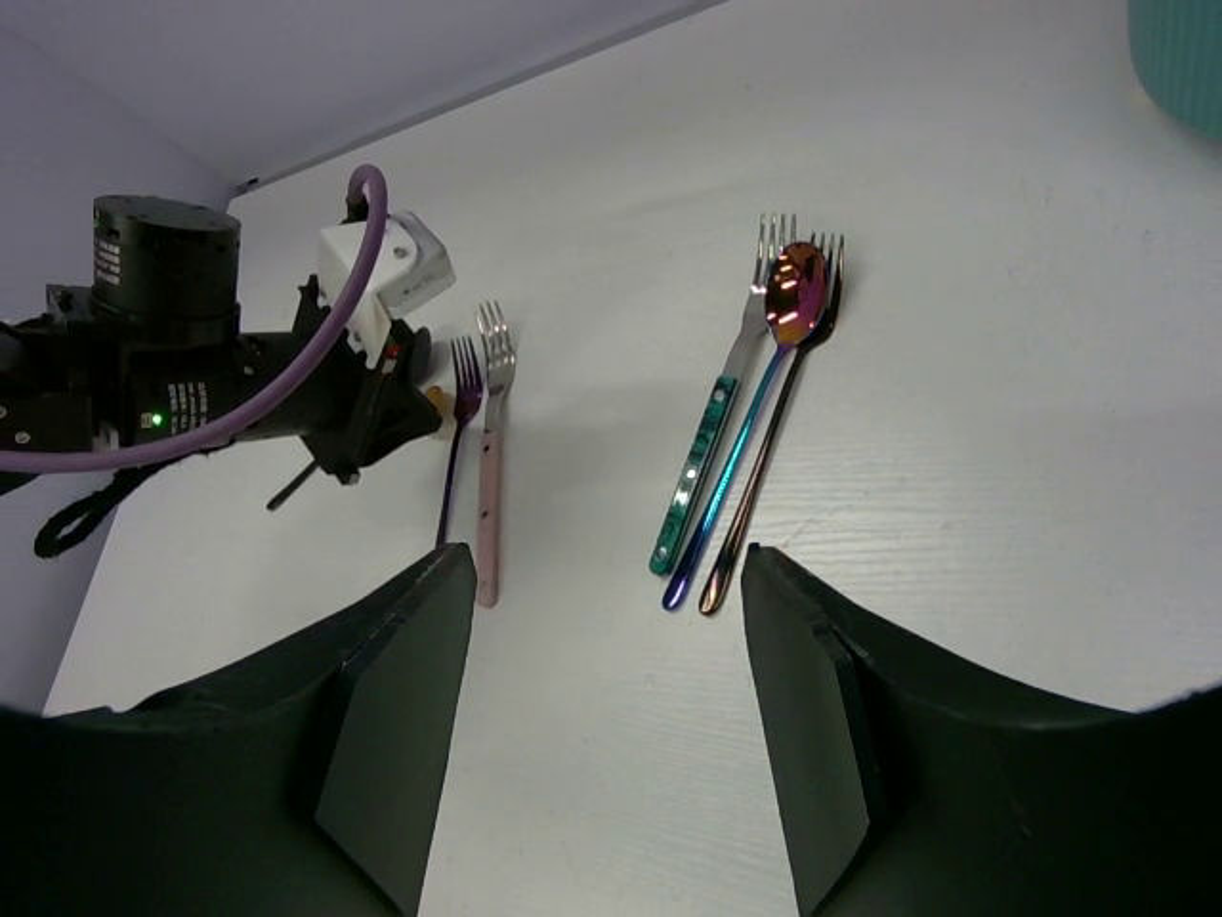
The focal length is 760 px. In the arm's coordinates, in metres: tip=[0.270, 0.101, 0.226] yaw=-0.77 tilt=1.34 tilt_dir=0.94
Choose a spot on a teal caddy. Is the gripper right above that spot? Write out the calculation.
Teal caddy: at (1188, 54)
Spot straight below the gripper: (881, 695)
Offset right in the image: about 0.168 m
Offset up in the image: about 0.223 m
Image right, in the arm's axes = (cos(yaw), sin(yaw)) = (cos(-0.77), sin(-0.77)) = (0.718, -0.696)
Image up, in the arm's axes = (-sin(yaw), cos(yaw)) = (0.696, 0.718)
Move = offset right * image right + offset up * image up = 0.168 * (0.718, -0.696) + 0.223 * (0.696, 0.718) = (0.276, 0.043) m
Goal = tip + move = (0.270, 0.101) + (0.276, 0.043) = (0.546, 0.144) m
Distance to move = sqrt(0.276^2 + 0.043^2) = 0.279 m
Lined up (within 0.02 m)? 0.279 >= 0.02, so no
